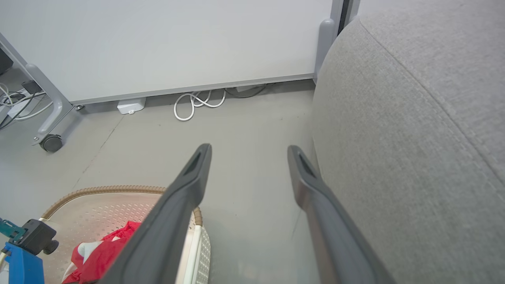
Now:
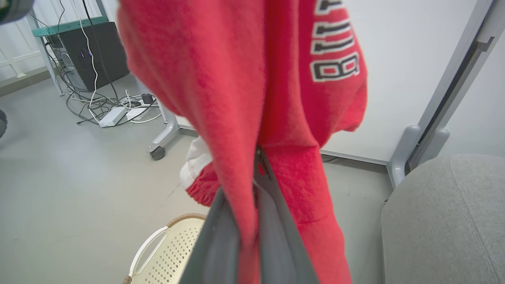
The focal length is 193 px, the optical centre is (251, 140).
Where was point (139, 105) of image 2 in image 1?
[22, 97]
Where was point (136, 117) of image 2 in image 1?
[21, 112]
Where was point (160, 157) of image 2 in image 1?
[57, 146]
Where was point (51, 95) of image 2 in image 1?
out of view
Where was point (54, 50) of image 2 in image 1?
out of view
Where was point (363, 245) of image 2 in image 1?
hidden
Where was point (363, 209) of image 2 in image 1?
[298, 128]
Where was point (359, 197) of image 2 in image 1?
[293, 118]
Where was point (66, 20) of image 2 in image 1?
out of view
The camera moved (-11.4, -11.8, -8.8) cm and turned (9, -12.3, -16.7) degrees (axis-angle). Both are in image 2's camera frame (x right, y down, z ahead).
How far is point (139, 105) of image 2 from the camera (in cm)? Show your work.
In image 1: (22, 97)
Lens distortion: too large to triangulate
Estimated depth ≈ 127.4 cm
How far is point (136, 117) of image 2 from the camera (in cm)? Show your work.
In image 1: (21, 112)
Lens distortion: too large to triangulate
Estimated depth ≈ 119.3 cm
